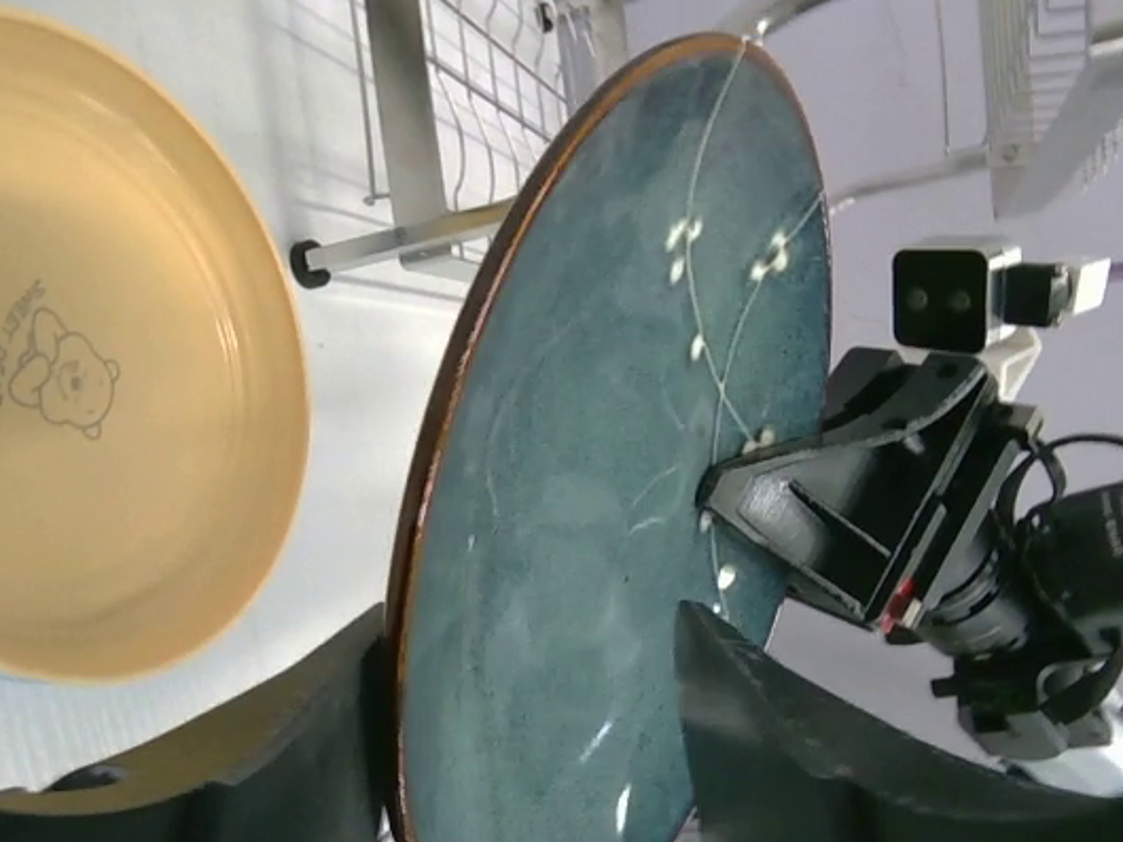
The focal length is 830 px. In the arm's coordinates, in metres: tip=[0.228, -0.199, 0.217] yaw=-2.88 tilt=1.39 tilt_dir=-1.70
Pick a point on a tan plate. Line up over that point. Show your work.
Tan plate: at (87, 380)
Going straight down, the gripper lands at: (473, 622)
Offset right in the picture ≈ 0.031 m (measured in the arm's xy plane; from this camera angle, the point appears left of the landing spot)
Offset up in the picture ≈ 0.094 m
Picture right, in the arm's axes = (cos(yaw), sin(yaw)) = (cos(-2.88), sin(-2.88)) = (-0.966, -0.259)
Picture up, in the arm's axes = (-sin(yaw), cos(yaw)) = (0.259, -0.966)
Move = offset right * picture right + offset up * picture up = 0.031 * (-0.966, -0.259) + 0.094 * (0.259, -0.966) = (-0.006, -0.099) m
Goal = tip + move = (0.228, -0.199) + (-0.006, -0.099) = (0.222, -0.298) m
Distance to move = sqrt((-0.006)^2 + (-0.099)^2) = 0.099 m
Lined up to begin with (within 0.02 m)? 0.099 >= 0.02, so no
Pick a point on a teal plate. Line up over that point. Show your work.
Teal plate: at (643, 329)
Going straight down, the gripper lands at: (473, 622)
Offset right in the picture ≈ 0.037 m
Offset up in the picture ≈ 0.072 m
Picture right, in the arm's axes = (cos(yaw), sin(yaw)) = (cos(-2.88), sin(-2.88)) = (-0.966, -0.259)
Picture up, in the arm's axes = (-sin(yaw), cos(yaw)) = (0.259, -0.966)
Move = offset right * picture right + offset up * picture up = 0.037 * (-0.966, -0.259) + 0.072 * (0.259, -0.966) = (-0.017, -0.079) m
Goal = tip + move = (0.228, -0.199) + (-0.017, -0.079) = (0.211, -0.278) m
Distance to move = sqrt((-0.017)^2 + (-0.079)^2) = 0.081 m
Lined up to begin with (within 0.02 m)? 0.081 >= 0.02, so no
